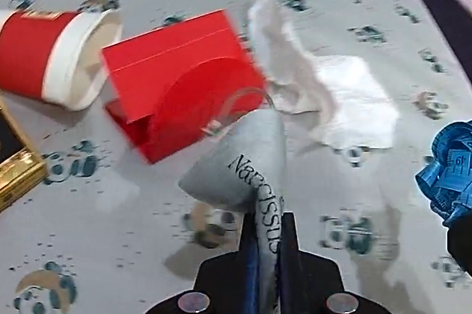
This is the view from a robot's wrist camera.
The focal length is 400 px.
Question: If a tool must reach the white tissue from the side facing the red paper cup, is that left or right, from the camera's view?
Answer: left

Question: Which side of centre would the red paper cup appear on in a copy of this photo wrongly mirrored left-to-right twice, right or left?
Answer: left

